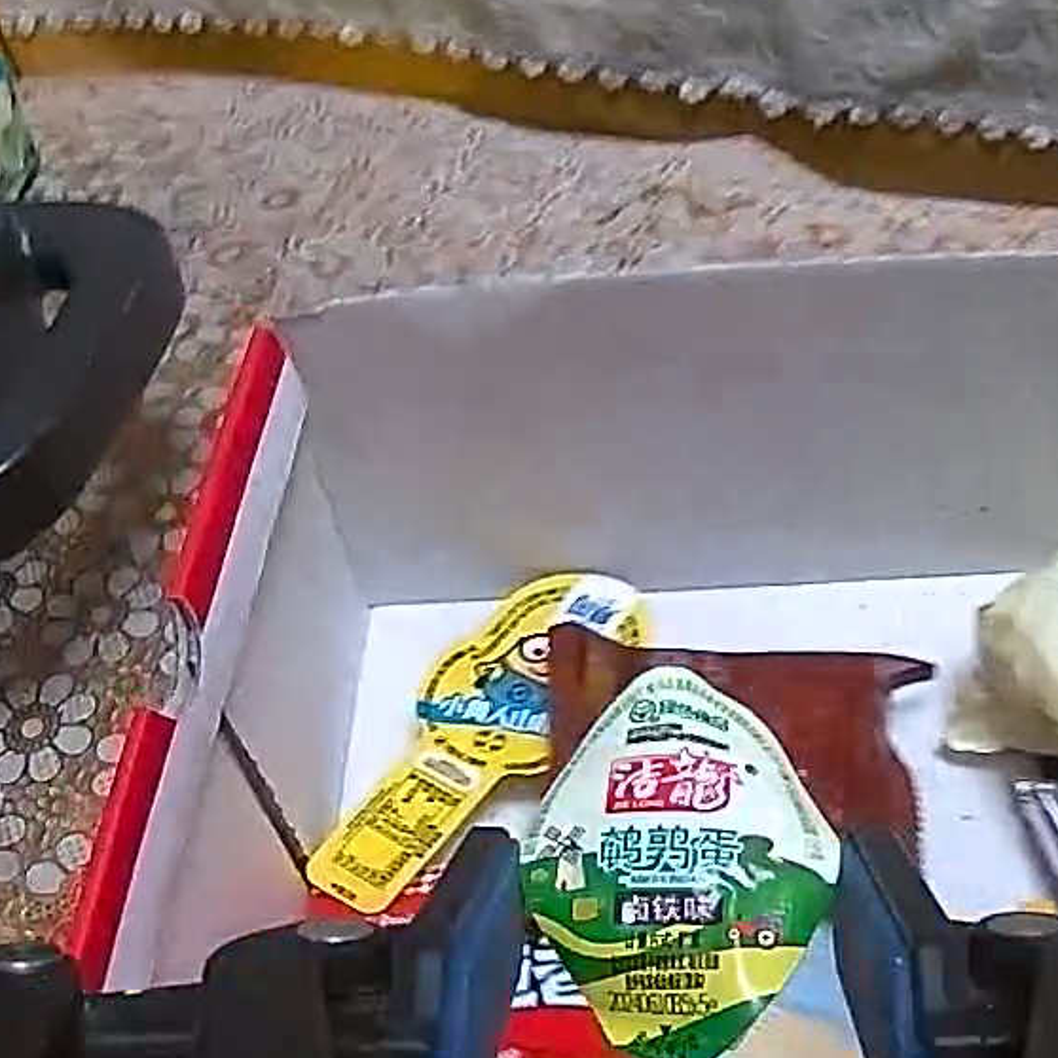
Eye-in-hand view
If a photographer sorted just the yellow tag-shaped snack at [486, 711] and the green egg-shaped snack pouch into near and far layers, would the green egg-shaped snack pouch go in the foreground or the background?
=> the foreground
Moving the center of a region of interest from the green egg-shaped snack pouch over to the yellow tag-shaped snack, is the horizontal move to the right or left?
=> left
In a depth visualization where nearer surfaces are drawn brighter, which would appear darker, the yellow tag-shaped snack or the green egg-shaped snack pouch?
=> the yellow tag-shaped snack
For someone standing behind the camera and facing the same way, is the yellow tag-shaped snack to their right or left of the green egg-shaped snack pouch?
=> left
